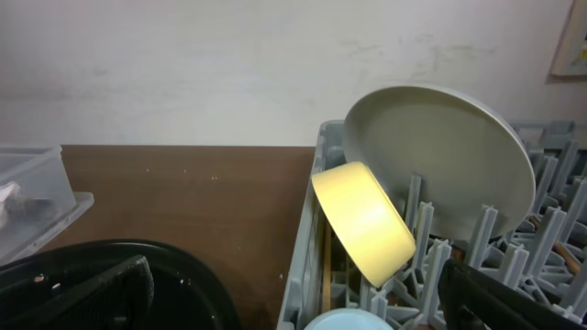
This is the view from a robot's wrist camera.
Does the plate located at (439, 157) sit on the left-hand side of the gripper in this picture?
Options: Yes | No
Answer:
No
How far does the hand have to reach forward to get level with the plate located at (439, 157)?
Options: 43 millimetres | 92 millimetres | 197 millimetres
Answer:
197 millimetres
